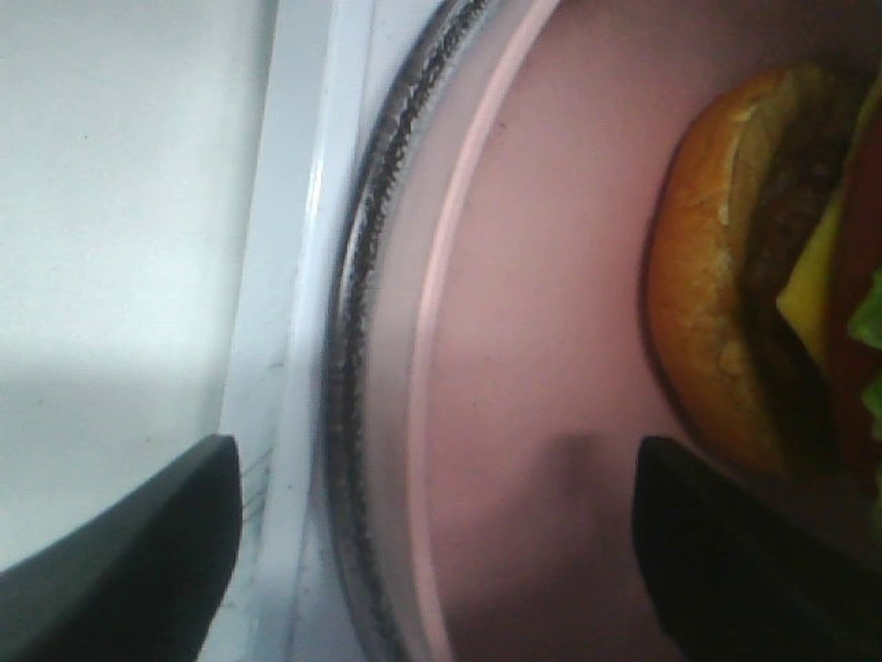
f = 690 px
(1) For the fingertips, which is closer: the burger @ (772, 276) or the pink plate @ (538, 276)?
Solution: pink plate
